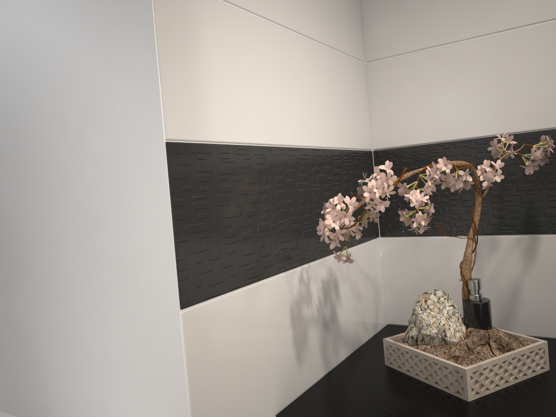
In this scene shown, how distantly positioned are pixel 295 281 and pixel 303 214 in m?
0.16

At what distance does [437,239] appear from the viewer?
144 centimetres

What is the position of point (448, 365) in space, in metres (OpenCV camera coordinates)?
(0.36, 0.37, 1.02)

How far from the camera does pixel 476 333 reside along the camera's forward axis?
1.11m

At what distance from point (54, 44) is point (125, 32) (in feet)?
0.67

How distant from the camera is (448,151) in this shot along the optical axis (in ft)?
4.63

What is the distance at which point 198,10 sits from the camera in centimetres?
87

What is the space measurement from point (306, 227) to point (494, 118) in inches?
25.1

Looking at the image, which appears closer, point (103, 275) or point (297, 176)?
point (103, 275)

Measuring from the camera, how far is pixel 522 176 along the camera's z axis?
4.29 ft

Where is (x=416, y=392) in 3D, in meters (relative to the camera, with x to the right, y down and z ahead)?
(0.30, 0.43, 1.04)

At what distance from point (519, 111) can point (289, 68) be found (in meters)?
0.65

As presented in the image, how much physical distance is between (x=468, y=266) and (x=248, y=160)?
1.98 ft

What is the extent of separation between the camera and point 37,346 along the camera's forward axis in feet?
3.36

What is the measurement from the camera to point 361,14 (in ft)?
5.02

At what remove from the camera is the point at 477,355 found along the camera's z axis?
104cm

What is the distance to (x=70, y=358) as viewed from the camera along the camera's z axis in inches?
37.9

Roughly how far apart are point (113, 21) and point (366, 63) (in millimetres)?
905

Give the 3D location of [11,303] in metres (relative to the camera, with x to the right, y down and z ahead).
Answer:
(-0.59, 0.25, 1.07)

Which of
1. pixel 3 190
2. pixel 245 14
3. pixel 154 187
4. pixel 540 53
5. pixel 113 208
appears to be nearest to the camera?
pixel 154 187

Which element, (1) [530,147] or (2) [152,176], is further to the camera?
(1) [530,147]

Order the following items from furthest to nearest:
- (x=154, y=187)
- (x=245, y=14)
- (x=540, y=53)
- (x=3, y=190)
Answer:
(x=540, y=53) > (x=3, y=190) > (x=245, y=14) > (x=154, y=187)
